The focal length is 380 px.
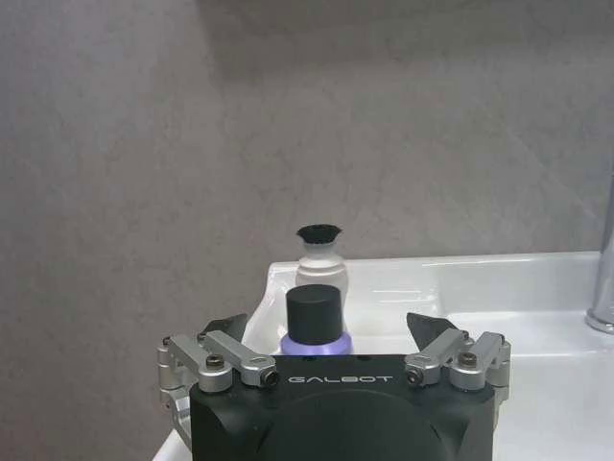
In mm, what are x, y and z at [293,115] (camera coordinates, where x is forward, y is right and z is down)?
(482, -19, -153)

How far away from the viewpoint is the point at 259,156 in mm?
503

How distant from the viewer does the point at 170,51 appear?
0.483 metres

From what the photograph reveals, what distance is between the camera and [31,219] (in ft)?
1.898

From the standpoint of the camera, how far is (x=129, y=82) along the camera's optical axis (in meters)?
0.500

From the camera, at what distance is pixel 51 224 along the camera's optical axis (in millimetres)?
577

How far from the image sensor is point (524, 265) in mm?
467

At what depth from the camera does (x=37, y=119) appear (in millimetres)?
533

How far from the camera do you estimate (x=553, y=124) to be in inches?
17.35

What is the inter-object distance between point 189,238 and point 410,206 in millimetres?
314

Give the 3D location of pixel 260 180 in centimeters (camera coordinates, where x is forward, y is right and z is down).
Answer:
(51.0, -6.4, -7.5)

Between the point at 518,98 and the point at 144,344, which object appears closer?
the point at 518,98

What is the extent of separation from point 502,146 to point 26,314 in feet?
2.513

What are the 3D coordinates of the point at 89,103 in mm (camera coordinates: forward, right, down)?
(516, -300, -183)

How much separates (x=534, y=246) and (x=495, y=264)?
0.061 m

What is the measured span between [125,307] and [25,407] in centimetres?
31.0

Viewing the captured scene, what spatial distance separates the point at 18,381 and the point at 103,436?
0.179 m

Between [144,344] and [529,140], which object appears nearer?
[529,140]

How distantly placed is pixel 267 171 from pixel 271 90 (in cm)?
10.2

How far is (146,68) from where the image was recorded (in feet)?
1.615
